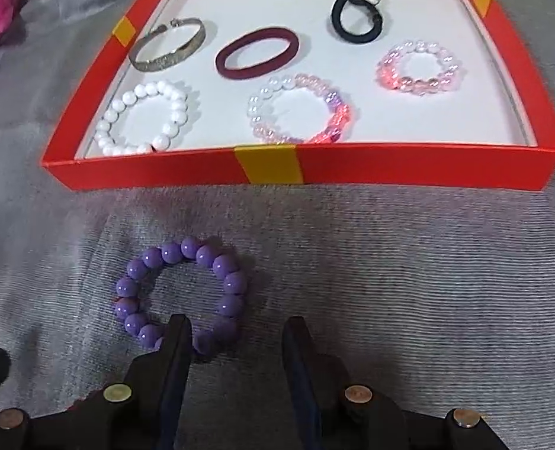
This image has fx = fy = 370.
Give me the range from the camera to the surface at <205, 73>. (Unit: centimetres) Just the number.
21.5
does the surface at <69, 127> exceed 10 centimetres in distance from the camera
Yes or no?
Yes
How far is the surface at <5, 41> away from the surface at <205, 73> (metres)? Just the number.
0.465
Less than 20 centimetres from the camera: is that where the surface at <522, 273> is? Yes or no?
Yes
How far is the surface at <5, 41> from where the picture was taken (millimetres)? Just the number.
399
